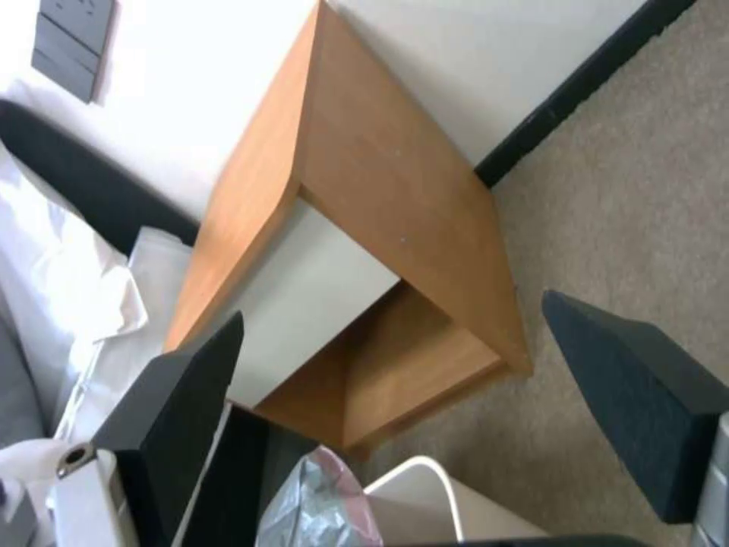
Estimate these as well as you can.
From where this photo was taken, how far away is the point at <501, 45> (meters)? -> 0.625 m
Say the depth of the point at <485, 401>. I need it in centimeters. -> 63.2 cm
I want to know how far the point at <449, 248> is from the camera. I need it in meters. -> 0.546 m
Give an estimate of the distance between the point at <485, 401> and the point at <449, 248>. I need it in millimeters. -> 226 mm
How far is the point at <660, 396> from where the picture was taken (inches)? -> 3.1 in
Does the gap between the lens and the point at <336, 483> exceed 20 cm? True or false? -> True
